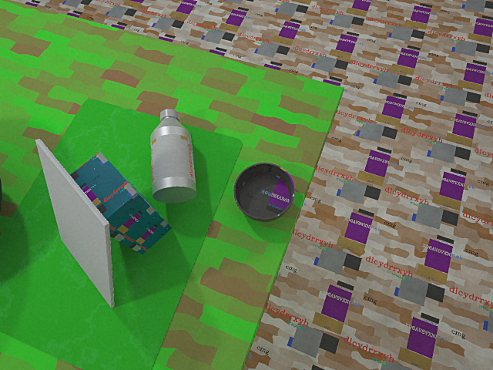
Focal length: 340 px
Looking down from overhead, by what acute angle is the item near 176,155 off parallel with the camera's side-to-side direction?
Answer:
around 82°
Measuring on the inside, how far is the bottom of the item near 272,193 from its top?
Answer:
around 1.1 in
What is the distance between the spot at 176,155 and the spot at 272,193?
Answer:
around 6.0 in
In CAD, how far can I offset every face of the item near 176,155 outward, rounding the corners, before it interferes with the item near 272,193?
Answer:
around 2.2 in
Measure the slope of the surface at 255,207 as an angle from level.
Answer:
around 0°
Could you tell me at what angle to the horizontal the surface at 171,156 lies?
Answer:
around 11°
